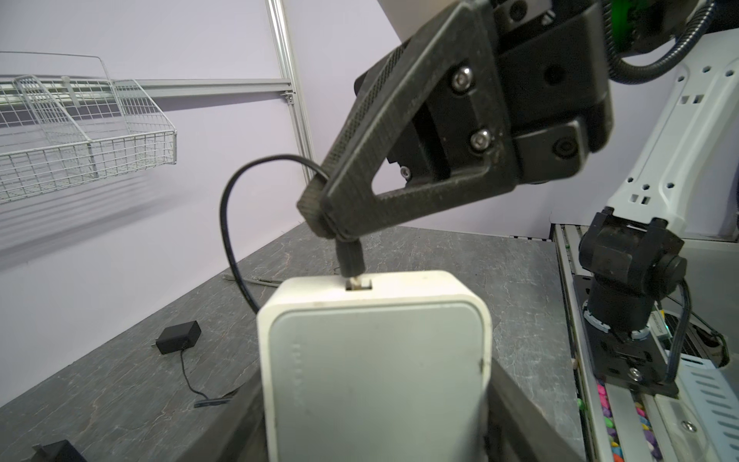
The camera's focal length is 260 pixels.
Query: How much farther off is the spot at pixel (x=662, y=228) than the spot at pixel (x=292, y=395)? In centimetres, please. Just the number.
Result: 19.8
Query: Pick the nearer of the black plug near (x=349, y=260) and the spot at pixel (x=658, y=431).
Result: black plug near (x=349, y=260)
Query: Say whether the spot at pixel (x=115, y=27) sits closer to the lens than the small white switch near (x=375, y=360) does.
Result: No
Query: Does the spot at pixel (x=214, y=47) lie farther from the camera than the spot at pixel (x=303, y=80)?
Result: No
Query: Could you work out the distance between the black plug near (x=349, y=260) and the spot at pixel (x=214, y=47)? In centimetres, please. Just the number.
Result: 77.7
Query: How far is the spot at pixel (x=341, y=238) from where the picture was taken? In centimetres, please. Just the number.
Result: 7.9
